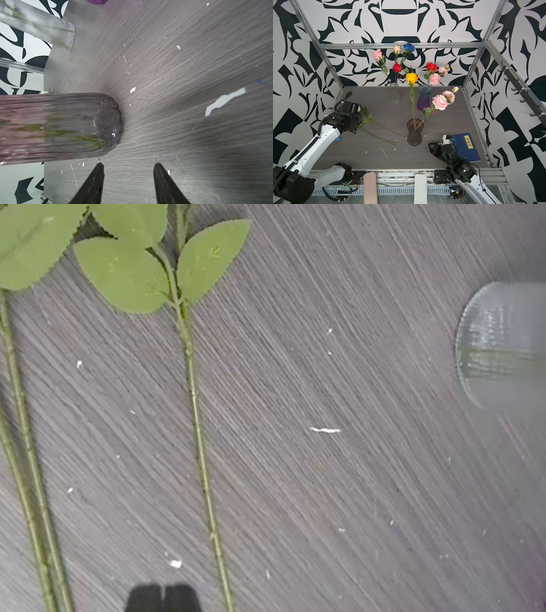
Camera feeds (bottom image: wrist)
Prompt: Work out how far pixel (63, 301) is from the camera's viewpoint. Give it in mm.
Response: Estimated at 234 mm.

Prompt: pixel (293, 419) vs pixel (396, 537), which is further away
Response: Pixel (396, 537) sits farther back.

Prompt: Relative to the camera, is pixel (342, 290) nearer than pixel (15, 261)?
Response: No.

